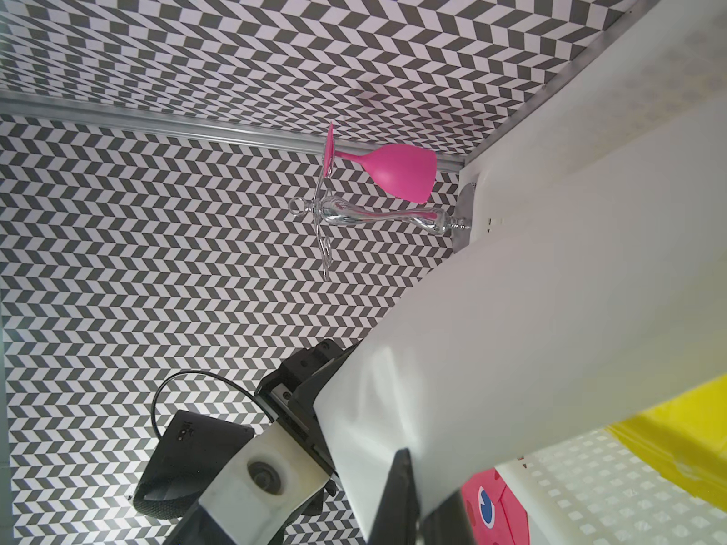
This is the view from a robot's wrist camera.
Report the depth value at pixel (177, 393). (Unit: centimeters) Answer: That's 74.5 centimeters.
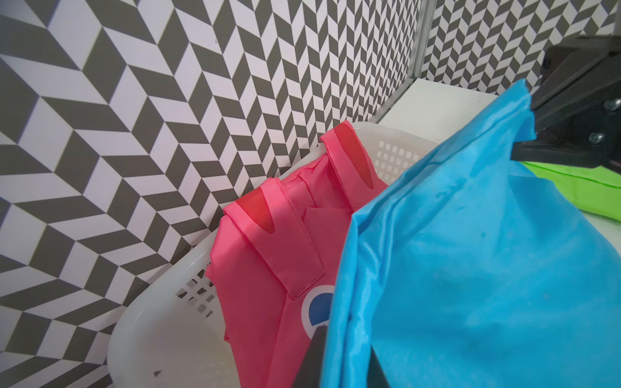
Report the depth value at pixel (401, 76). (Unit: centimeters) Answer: That's 61.5 centimeters.
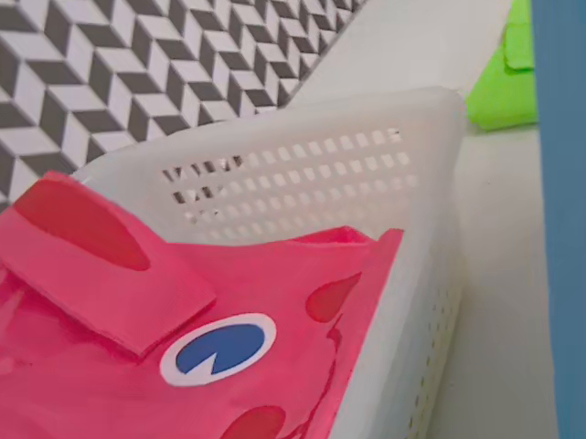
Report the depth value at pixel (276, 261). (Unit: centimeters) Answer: That's 36.2 centimeters.
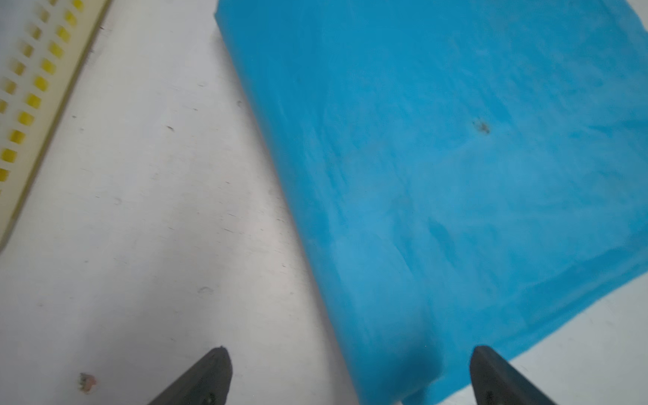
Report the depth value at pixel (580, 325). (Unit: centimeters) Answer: That's 13.6 centimeters.
